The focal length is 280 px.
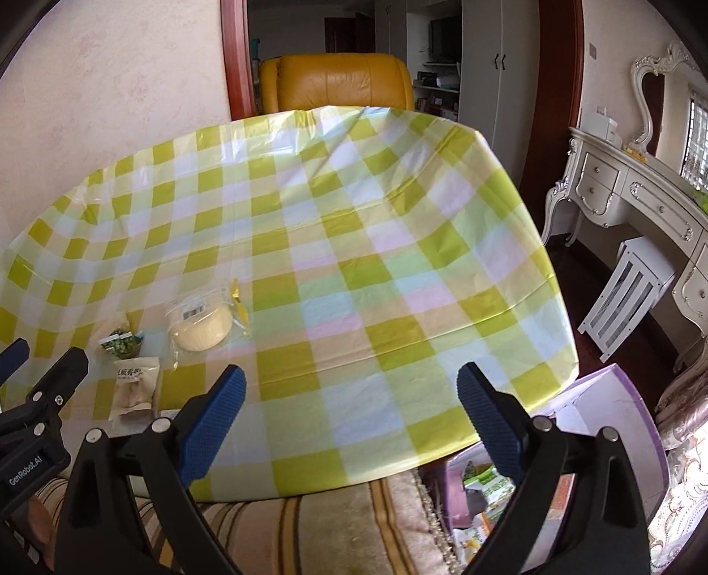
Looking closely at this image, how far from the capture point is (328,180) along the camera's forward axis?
0.480 meters

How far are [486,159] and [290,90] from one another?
3.957 feet

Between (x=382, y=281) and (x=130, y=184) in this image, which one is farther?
(x=130, y=184)

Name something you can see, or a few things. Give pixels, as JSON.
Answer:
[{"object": "purple box", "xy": [622, 401]}]

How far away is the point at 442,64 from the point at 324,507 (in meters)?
3.194

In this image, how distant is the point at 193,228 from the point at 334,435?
1.413 feet

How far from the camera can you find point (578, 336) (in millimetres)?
943

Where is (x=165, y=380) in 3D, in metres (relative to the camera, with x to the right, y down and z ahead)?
(-0.198, 0.097, 0.229)

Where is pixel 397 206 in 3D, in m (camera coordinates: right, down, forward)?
(0.068, -0.127, 0.415)

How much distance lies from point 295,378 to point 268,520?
13.2 cm

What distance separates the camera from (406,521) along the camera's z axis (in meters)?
0.141

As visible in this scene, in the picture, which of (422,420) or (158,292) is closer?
(422,420)

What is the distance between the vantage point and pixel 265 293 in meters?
0.321

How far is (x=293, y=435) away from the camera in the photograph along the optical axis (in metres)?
0.199

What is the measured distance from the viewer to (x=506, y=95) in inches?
52.04

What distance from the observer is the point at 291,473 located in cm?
17.6

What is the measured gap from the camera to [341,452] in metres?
0.189

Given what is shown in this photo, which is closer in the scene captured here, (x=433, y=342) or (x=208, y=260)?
(x=433, y=342)
